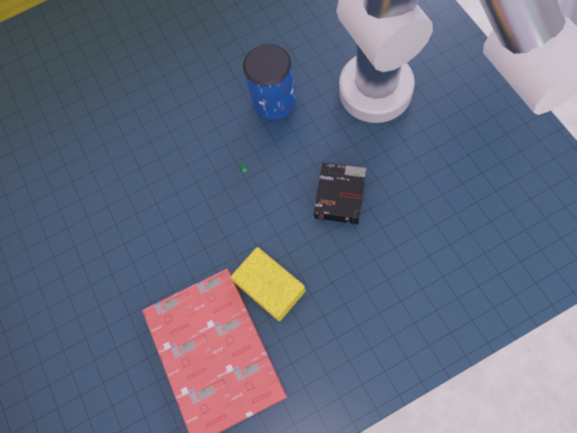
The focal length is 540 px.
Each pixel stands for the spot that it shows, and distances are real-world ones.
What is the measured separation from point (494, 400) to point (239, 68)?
1099 millimetres

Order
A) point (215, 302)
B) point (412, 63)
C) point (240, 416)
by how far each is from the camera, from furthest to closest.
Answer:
point (412, 63) > point (215, 302) > point (240, 416)

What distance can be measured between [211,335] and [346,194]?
0.287 metres

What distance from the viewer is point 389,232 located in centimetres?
81.9

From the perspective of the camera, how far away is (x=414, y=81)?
87.0 centimetres

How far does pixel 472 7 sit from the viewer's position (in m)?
1.874

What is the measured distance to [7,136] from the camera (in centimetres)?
93.8

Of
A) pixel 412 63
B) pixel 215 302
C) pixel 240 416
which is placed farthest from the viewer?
pixel 412 63

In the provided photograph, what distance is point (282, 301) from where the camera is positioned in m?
0.758

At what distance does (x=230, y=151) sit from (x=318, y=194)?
0.175 m

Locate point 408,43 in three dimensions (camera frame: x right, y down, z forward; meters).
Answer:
(0.161, -0.232, 0.724)

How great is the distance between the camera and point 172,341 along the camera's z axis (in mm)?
771

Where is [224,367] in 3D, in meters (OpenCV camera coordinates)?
(-0.089, 0.211, 0.752)

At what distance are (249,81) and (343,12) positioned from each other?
0.558 ft

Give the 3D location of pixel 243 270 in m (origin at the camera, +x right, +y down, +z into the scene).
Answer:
(-0.065, 0.079, 0.778)

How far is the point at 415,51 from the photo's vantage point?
0.751 meters

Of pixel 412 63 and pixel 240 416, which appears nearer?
pixel 240 416

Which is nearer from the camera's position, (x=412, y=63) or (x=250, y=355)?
(x=250, y=355)

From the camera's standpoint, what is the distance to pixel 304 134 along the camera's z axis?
0.889m

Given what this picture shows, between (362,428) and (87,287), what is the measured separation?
1.501 feet

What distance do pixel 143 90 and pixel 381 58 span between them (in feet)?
1.448

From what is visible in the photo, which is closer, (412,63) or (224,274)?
(224,274)

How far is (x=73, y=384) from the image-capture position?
0.782 m
